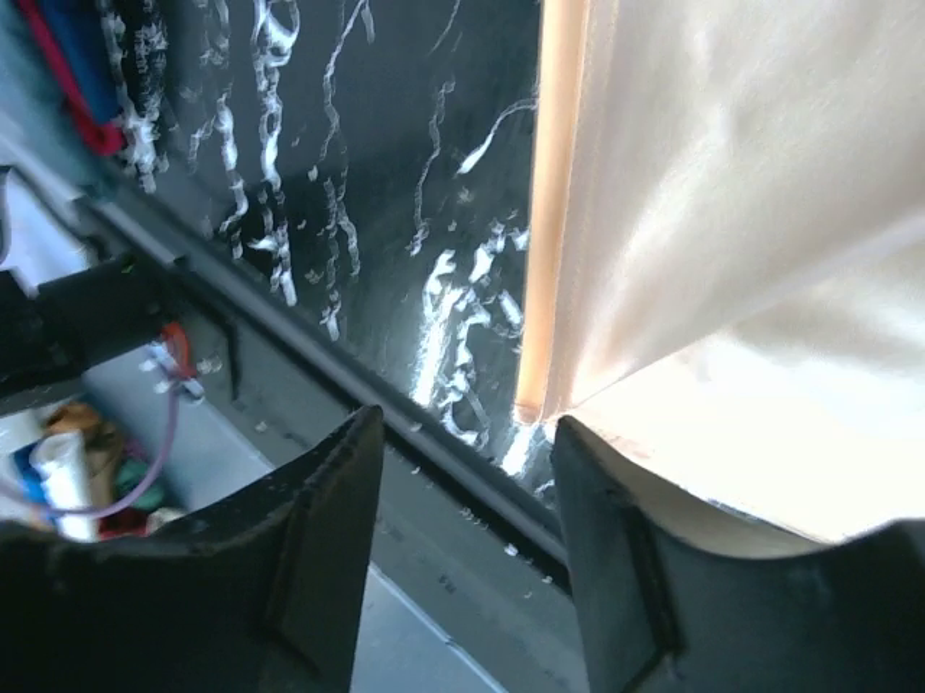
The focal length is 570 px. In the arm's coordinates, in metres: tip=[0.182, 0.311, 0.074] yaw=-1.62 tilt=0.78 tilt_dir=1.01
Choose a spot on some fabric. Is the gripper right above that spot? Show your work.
Fabric: at (724, 306)
Going straight down, the gripper lands at: (559, 356)
Offset right in the image ~ 0.043 m
Offset up in the image ~ 0.026 m
Image right, in the arm's axes = (cos(yaw), sin(yaw)) = (cos(-1.62), sin(-1.62)) = (-0.049, -0.999)
Image up, in the arm's axes = (-sin(yaw), cos(yaw)) = (0.999, -0.049)
Move = offset right * image right + offset up * image up = 0.043 * (-0.049, -0.999) + 0.026 * (0.999, -0.049) = (0.024, -0.044) m
New position = tip + move = (0.182, 0.311) + (0.024, -0.044) = (0.206, 0.267) m
Distance to move = sqrt(0.024**2 + (-0.044)**2) = 0.050 m
Lined up (within 0.02 m)? 0.050 >= 0.02, so no
